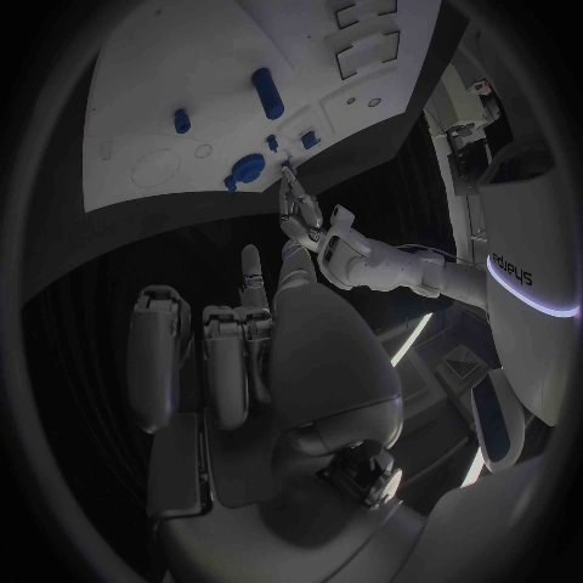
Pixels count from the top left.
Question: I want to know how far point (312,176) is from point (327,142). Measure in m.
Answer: Roughly 0.219 m.

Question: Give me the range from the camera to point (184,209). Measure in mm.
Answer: Point (184,209) sits about 304 mm away.

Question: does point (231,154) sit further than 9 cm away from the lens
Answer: Yep.

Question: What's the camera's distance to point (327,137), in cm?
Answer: Roughly 28.6 cm from the viewpoint.

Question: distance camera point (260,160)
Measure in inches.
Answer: Its depth is about 10.2 in.

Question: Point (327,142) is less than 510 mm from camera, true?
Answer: Yep.

